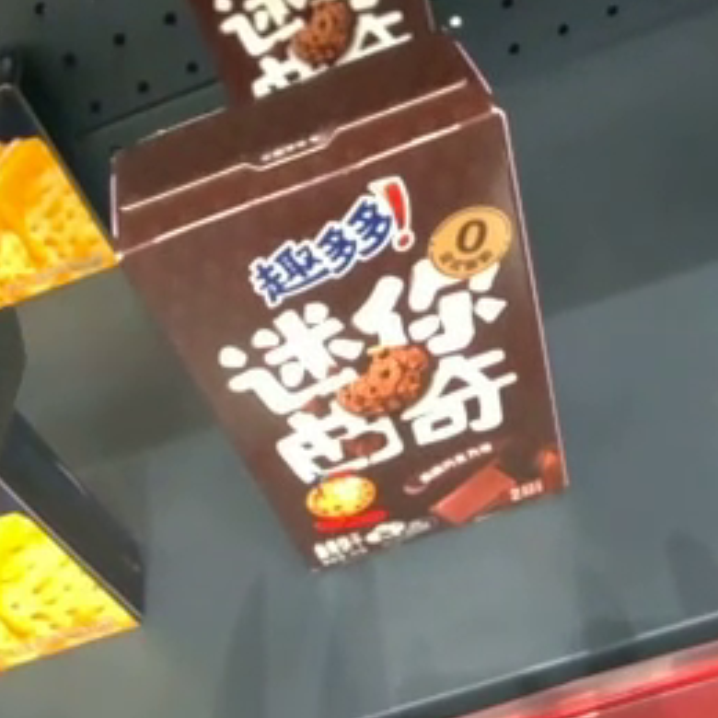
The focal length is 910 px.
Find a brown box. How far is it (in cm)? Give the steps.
Location: (321, 238)
Edge pixels: (194, 372), (525, 250)
Apparent size = sqrt((525 - 194)^2 + (372 - 250)^2) = 353 px
Real size: about 8.7 cm
Distance from the camera = focal length * real size / apparent size = 910 * 8.7 / 353 = 22.4 cm
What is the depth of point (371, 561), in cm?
31.1
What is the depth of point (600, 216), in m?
0.38
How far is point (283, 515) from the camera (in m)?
0.28
